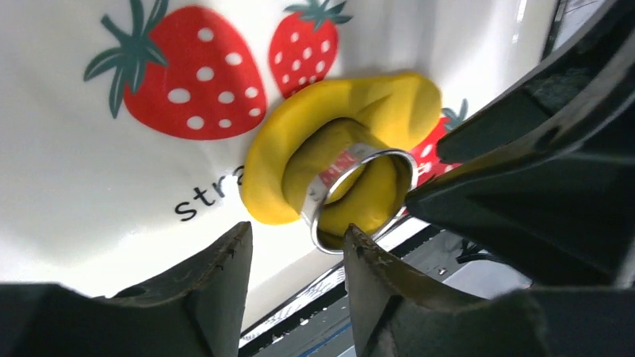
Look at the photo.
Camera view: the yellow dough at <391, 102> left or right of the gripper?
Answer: It's right for the yellow dough at <391, 102>.
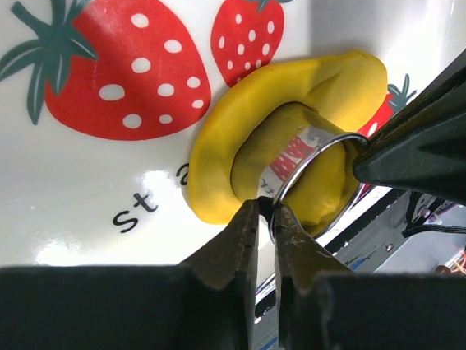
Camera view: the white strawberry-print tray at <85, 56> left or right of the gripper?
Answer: It's left for the white strawberry-print tray at <85, 56>.
